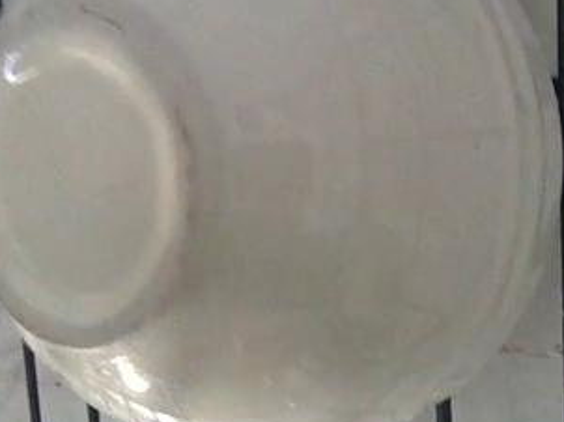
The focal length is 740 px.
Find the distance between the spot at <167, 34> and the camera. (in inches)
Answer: 3.9
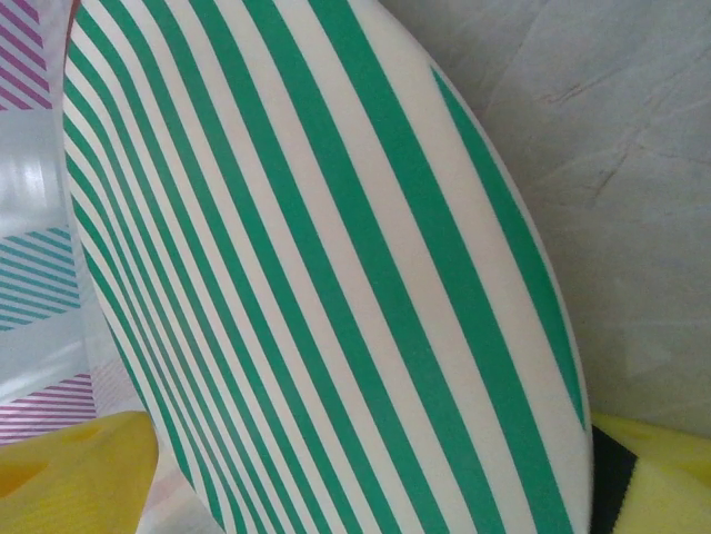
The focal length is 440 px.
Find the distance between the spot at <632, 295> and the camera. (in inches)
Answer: 2.9
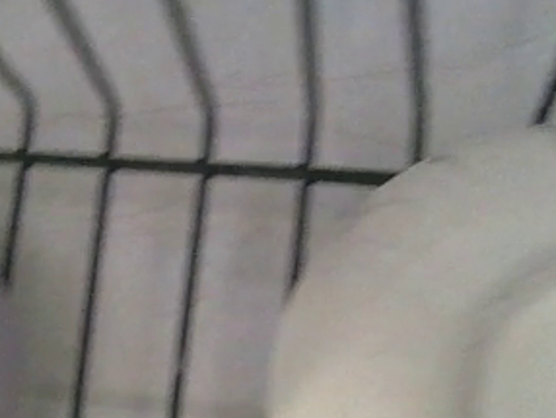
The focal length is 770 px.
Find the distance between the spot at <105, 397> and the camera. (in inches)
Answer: 8.3
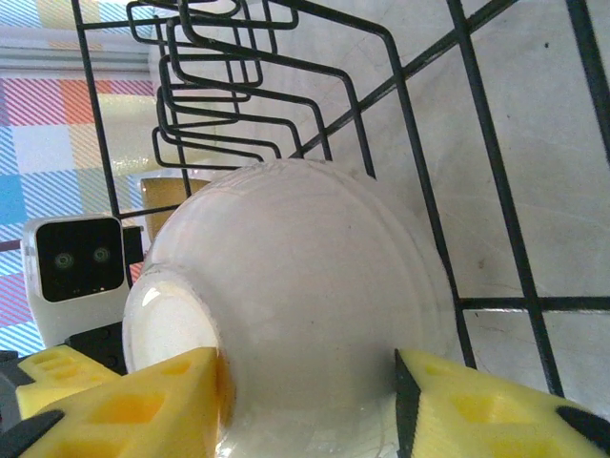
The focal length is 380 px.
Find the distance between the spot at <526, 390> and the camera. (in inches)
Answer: 2.7
